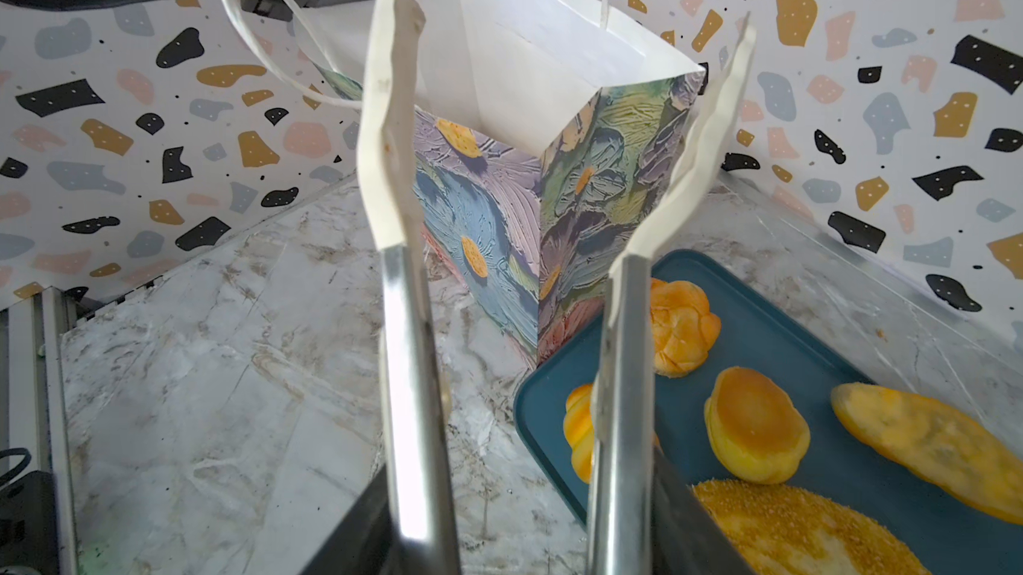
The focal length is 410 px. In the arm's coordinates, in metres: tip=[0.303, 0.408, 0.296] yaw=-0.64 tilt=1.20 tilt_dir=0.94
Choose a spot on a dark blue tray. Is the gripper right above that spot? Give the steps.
Dark blue tray: at (987, 557)
Going straight down, the gripper lands at: (535, 572)
Offset right in the image ~ 0.329 m
Offset up in the image ~ 0.003 m
Image right, in the arm's axes = (cos(yaw), sin(yaw)) = (cos(-0.64), sin(-0.64)) = (0.802, -0.597)
Image up, in the arm's axes = (-sin(yaw), cos(yaw)) = (0.597, 0.802)
Move = offset right * image right + offset up * image up = 0.329 * (0.802, -0.597) + 0.003 * (0.597, 0.802) = (0.266, -0.194) m
New position = tip + move = (0.303, 0.408) + (0.266, -0.194) = (0.569, 0.214) m
Length of the move = sqrt(0.266**2 + (-0.194)**2) = 0.329 m
Lined up (within 0.02 m)? 0.329 >= 0.02, so no
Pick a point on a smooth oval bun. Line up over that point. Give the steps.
Smooth oval bun: at (758, 431)
Going straight down, the gripper lands at: (535, 572)
Offset right in the image ~ 0.165 m
Offset up in the image ~ 0.069 m
Image right, in the arm's axes = (cos(yaw), sin(yaw)) = (cos(-0.64), sin(-0.64)) = (0.802, -0.597)
Image up, in the arm's axes = (-sin(yaw), cos(yaw)) = (0.597, 0.802)
Move = offset right * image right + offset up * image up = 0.165 * (0.802, -0.597) + 0.069 * (0.597, 0.802) = (0.174, -0.043) m
New position = tip + move = (0.303, 0.408) + (0.174, -0.043) = (0.477, 0.365) m
Length of the move = sqrt(0.174**2 + (-0.043)**2) = 0.179 m
Lined up before the move (within 0.02 m)? 0.179 >= 0.02, so no
